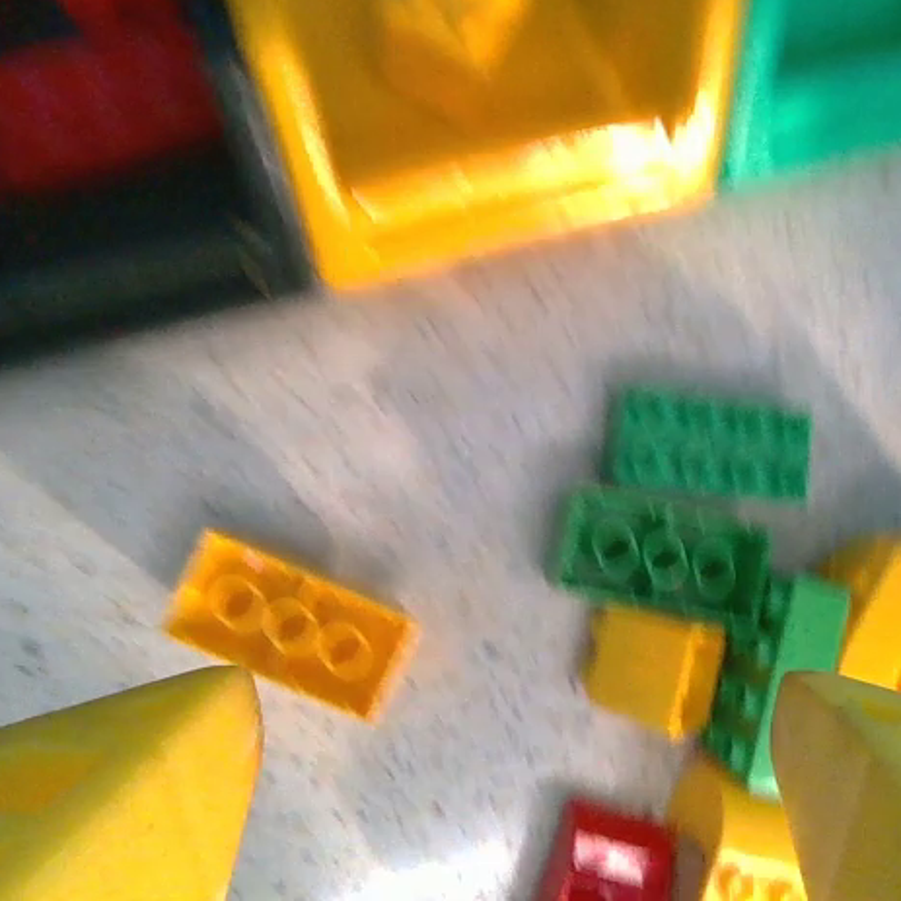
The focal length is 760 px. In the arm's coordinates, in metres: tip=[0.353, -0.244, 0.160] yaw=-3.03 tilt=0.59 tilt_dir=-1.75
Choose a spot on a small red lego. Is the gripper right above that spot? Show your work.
Small red lego: pixel (610, 853)
Where the gripper would land: (429, 585)
Error right in the image ≈ 0.053 m
Error up in the image ≈ -0.077 m
Image right, in the arm's axes = (cos(yaw), sin(yaw)) = (cos(-3.03), sin(-3.03)) = (-0.994, -0.111)
Image up, in the arm's axes = (-sin(yaw), cos(yaw)) = (0.111, -0.994)
Move = error right × image right + error up × image up = 0.053 × (-0.994, -0.111) + (-0.077) × (0.111, -0.994) = (-0.061, 0.071) m
Goal = tip + move = (0.353, -0.244) + (-0.061, 0.071) = (0.292, -0.173) m
Length of the move = √((-0.061)² + 0.071²) = 0.094 m
Lined up (within 0.02 m)? 0.094 ≥ 0.02, so no
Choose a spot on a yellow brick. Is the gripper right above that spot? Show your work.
Yellow brick: pixel (255, 610)
Where the gripper would land: (429, 585)
Error right in the image ≈ -0.050 m
Error up in the image ≈ -0.003 m
Image right, in the arm's axes = (cos(yaw), sin(yaw)) = (cos(-3.03), sin(-3.03)) = (-0.994, -0.111)
Image up, in the arm's axes = (-sin(yaw), cos(yaw)) = (0.111, -0.994)
Move = error right × image right + error up × image up = -0.050 × (-0.994, -0.111) + (-0.003) × (0.111, -0.994) = (0.049, 0.009) m
Goal = tip + move = (0.353, -0.244) + (0.049, 0.009) = (0.402, -0.235) m
Length of the move = √(0.049² + 0.009²) = 0.050 m
Lined up (within 0.02 m)? 0.050 ≥ 0.02, so no
